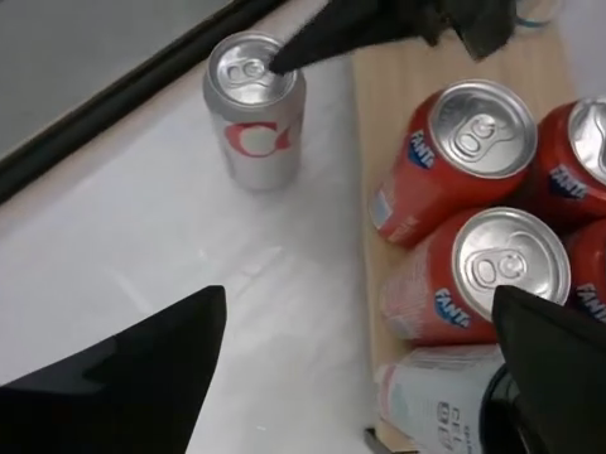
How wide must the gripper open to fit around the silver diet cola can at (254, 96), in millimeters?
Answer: Probably around 57 mm.
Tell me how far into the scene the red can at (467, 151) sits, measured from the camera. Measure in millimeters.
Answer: 193 mm from the camera.
